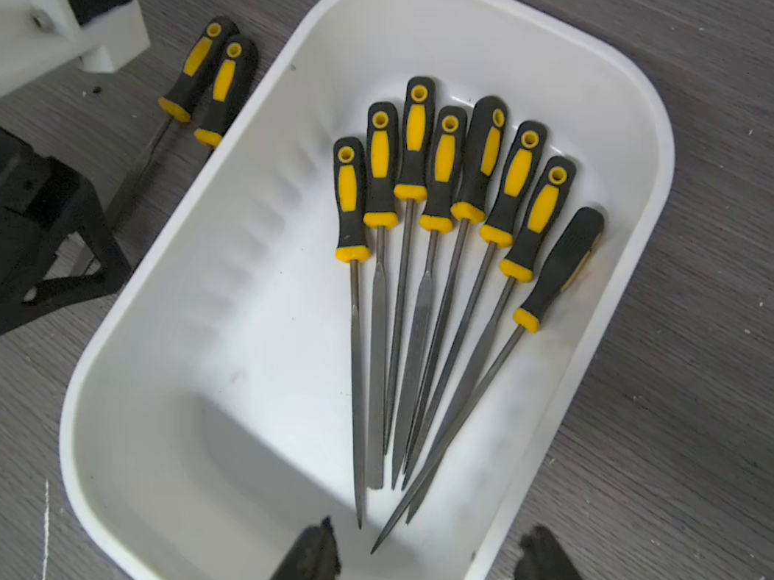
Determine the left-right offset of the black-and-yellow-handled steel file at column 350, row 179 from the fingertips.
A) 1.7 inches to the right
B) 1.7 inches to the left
B)
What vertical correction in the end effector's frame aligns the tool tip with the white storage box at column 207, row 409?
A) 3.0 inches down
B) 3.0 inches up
A)
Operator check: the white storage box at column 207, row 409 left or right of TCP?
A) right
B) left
B)
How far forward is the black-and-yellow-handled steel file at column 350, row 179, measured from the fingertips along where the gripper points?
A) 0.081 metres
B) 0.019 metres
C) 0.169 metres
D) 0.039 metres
C)
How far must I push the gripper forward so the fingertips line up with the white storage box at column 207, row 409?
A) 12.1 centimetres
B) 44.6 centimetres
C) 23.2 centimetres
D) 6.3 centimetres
A)
